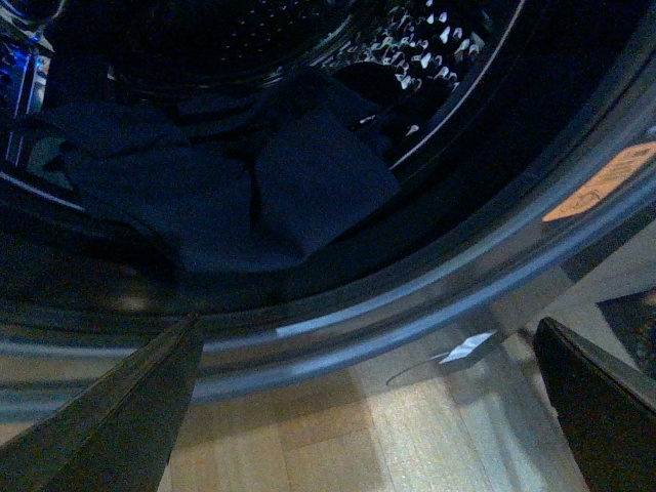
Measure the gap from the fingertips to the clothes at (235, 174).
Around 21.5 cm
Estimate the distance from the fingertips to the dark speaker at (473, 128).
Not in the image
